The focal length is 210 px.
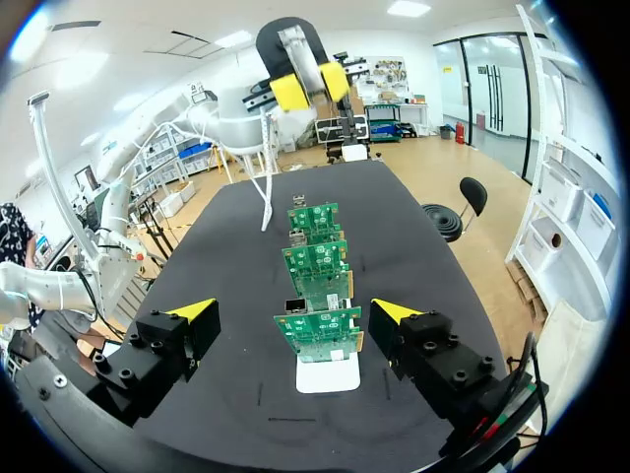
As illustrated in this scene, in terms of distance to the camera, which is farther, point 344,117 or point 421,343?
point 344,117

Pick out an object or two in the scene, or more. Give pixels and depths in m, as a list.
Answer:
- small silver cage (293, 306): 0.146 m

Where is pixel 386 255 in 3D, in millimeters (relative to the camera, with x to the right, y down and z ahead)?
(153, 46, 362)

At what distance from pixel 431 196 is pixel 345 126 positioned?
135.9 centimetres

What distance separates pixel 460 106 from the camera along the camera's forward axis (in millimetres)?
2804

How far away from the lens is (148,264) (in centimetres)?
187.3

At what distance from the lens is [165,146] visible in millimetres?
3943

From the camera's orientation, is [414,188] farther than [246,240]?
Yes

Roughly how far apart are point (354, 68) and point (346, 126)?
2526mm

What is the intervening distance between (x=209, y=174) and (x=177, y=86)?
2261 mm

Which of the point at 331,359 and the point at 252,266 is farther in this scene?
the point at 252,266

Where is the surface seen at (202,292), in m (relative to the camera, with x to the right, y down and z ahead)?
(-0.206, 0.126, 0.378)

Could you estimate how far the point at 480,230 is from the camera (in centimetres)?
128.2

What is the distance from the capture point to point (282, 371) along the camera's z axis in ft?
0.75

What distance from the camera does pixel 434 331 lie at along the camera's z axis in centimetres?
6.0

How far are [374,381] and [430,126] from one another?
16.473ft

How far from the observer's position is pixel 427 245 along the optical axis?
35.2 centimetres

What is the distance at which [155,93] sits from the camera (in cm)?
303.8
